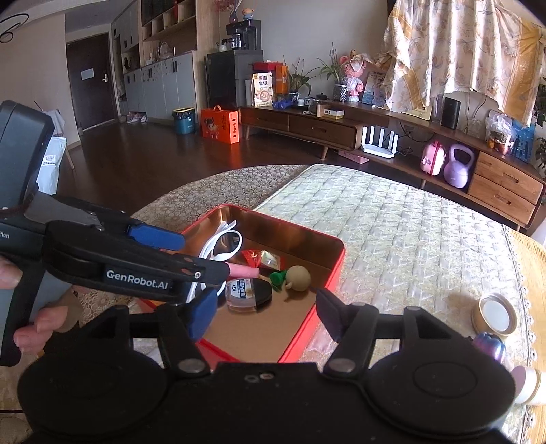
Prompt: What is the distance between the camera and the beige ball near <299, 278> (cm)? Leave out the unit.
Response: 28.8

Prompt: Which object lies further away from the lens, the jar near <247, 290> or the surface at <343, 53>?
Response: surface at <343, 53>

Prompt: dist the jar near <247, 290> to the surface at <304, 173> (cm)? Leave out the unit.
Response: 36.0

Prompt: Tell me the distance from the viewpoint to the surface at <304, 173>. Use cm. Leave out the unit.
Response: 55.9

